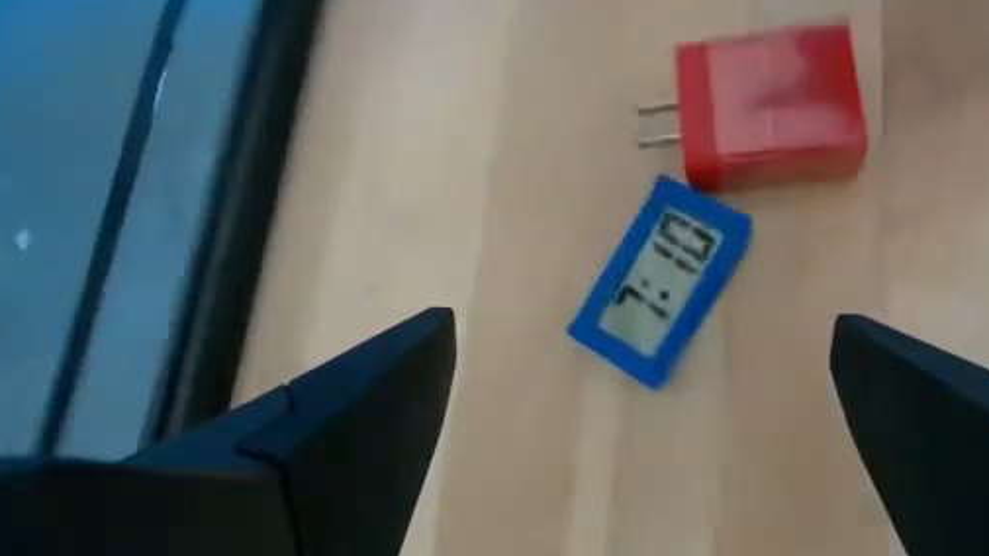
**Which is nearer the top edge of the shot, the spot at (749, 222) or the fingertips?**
the spot at (749, 222)

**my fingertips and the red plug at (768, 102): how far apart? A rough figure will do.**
11 centimeters

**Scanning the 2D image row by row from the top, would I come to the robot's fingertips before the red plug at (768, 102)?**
no

